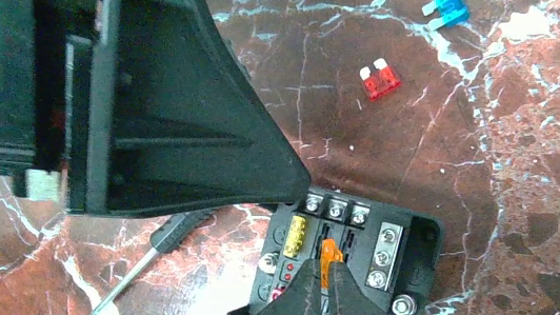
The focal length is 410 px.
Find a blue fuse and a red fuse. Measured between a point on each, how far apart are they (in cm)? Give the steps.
Blue fuse: at (446, 2), depth ≈ 20.8 cm
Red fuse: at (379, 83), depth ≈ 21.5 cm
Offset in the image plane ≈ 5.2 cm
Depth offset = 21.5 − 20.8 = 0.7 cm
Distance = √(offset in the image plane² + depth offset²) = √(5.2² + 0.7²) = 5.2 cm
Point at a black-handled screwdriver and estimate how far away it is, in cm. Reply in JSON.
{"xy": [165, 239], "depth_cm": 23.5}
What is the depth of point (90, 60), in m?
0.099
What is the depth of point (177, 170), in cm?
13.8
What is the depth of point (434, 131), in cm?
20.7
